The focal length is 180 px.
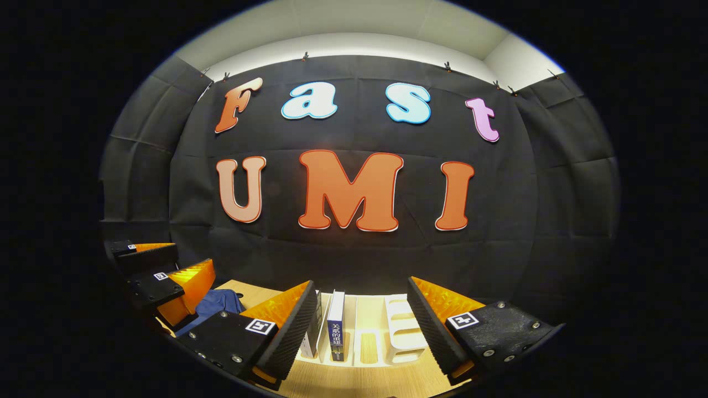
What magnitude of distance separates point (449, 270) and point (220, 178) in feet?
3.877

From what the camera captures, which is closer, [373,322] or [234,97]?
[373,322]

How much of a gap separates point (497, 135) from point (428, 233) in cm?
69.6

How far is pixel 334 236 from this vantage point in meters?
0.675

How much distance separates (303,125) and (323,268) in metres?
0.676

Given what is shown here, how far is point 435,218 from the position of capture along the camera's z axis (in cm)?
66.5

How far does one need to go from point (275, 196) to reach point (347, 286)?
53.5cm

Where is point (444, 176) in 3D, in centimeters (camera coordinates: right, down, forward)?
(36.3, -12.6, 64.8)

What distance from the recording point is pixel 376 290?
71.4cm

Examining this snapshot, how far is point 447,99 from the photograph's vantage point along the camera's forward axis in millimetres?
621

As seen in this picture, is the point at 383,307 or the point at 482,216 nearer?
the point at 383,307

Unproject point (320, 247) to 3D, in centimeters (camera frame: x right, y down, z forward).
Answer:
(-13.8, 20.0, 68.9)

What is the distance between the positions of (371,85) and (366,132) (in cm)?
28.3

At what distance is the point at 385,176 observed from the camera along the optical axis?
64.0cm

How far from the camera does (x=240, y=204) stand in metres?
0.680

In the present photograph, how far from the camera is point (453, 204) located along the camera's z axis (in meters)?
0.658

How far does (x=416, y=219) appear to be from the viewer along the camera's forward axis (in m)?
0.666

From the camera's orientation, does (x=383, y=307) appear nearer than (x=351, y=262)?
Yes

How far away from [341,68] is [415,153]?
605 mm

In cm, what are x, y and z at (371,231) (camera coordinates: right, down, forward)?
(6.3, 12.3, 67.0)

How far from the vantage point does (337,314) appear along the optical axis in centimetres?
29.8
